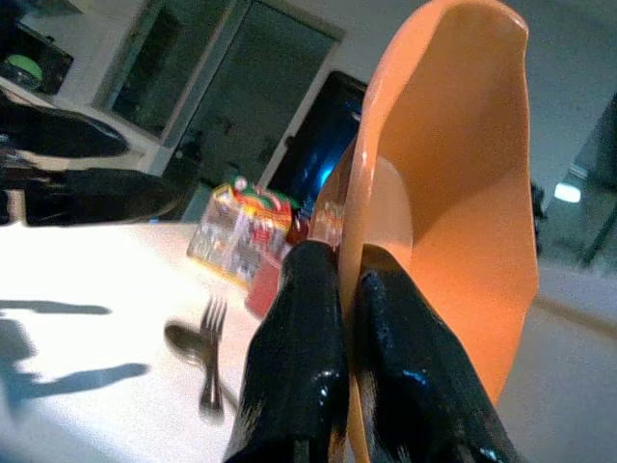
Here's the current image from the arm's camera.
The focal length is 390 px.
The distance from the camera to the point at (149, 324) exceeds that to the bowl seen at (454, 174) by 17.6 cm.
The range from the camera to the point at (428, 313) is 6.6 cm.
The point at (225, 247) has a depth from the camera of 64.4 cm.
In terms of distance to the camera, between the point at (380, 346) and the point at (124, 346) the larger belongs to the point at (124, 346).
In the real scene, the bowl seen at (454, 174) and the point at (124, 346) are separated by 26.5 cm, point to point.
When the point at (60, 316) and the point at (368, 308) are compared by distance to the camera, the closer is the point at (368, 308).
